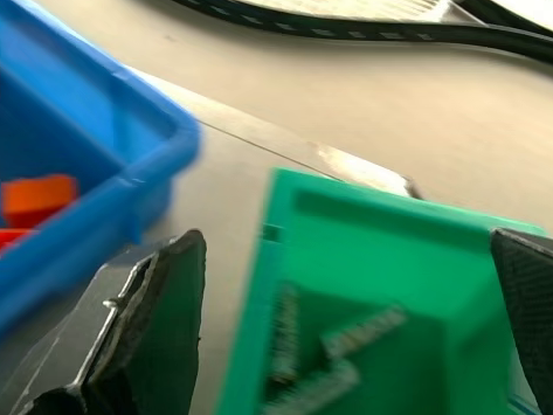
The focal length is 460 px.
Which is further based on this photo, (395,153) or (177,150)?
(395,153)

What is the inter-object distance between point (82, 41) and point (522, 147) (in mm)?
285

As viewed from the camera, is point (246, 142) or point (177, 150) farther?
point (246, 142)

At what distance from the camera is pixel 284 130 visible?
0.290 meters

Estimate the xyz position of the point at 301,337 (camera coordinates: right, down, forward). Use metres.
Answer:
(0.011, 0.055, 0.196)

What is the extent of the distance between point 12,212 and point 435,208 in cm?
17.6

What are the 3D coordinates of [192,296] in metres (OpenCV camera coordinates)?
(-0.016, 0.017, 0.088)

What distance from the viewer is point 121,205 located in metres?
0.179

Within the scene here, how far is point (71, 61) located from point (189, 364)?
184 mm

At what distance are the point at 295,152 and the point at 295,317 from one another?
0.114 meters

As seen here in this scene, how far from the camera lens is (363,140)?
0.978 ft

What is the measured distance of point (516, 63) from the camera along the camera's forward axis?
39.1cm

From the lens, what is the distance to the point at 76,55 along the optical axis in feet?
0.704

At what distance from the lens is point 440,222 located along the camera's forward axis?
0.168 metres

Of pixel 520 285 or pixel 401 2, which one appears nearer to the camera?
pixel 520 285

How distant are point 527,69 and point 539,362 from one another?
382 mm

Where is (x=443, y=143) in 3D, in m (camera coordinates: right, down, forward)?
(0.114, -0.044, 0.308)

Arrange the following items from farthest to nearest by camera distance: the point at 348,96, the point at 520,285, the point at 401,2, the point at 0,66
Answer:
the point at 401,2
the point at 348,96
the point at 0,66
the point at 520,285

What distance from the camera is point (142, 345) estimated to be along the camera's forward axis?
0.066 m

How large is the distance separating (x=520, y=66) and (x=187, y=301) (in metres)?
0.406

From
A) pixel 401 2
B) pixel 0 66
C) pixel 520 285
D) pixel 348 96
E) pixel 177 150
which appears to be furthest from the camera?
pixel 401 2

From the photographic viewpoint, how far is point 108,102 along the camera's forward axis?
0.725 feet

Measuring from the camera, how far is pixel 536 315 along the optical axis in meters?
0.082
